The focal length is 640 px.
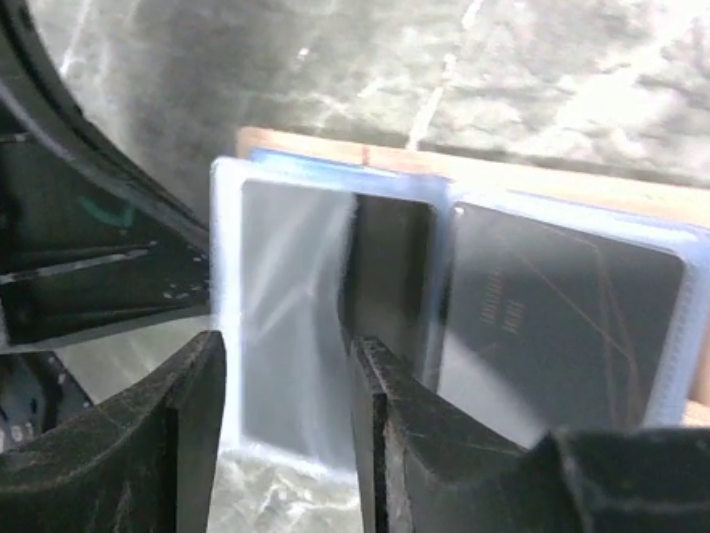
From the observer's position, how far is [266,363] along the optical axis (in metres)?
0.18

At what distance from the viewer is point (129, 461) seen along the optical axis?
7.6 cm

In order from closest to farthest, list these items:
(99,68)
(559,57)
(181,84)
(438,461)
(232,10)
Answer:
(438,461)
(559,57)
(232,10)
(181,84)
(99,68)

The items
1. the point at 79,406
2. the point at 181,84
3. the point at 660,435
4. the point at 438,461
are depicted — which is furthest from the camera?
the point at 79,406

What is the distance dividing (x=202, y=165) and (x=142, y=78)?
0.159ft

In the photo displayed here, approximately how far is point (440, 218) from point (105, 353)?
0.682ft

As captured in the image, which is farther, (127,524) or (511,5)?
(511,5)

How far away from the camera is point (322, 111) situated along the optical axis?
19.4 cm

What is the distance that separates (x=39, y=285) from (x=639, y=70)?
16.9cm

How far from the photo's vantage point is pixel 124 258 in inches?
7.37

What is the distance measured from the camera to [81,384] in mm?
324

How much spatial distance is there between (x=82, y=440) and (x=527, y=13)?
5.21 inches

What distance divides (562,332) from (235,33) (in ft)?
0.47

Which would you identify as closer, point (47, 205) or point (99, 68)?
point (47, 205)

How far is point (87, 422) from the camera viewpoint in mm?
91

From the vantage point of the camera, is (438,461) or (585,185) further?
(585,185)

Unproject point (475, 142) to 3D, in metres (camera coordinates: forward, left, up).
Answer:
(0.165, -0.031, 0.032)

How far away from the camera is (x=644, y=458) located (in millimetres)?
34

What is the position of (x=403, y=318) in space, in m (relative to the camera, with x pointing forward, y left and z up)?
(0.170, -0.013, -0.014)

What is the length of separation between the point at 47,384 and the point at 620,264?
12.08 inches

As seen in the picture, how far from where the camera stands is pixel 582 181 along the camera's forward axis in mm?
150

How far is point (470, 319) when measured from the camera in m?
0.16

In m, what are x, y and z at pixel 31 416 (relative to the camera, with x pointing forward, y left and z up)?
(0.346, 0.184, -0.085)
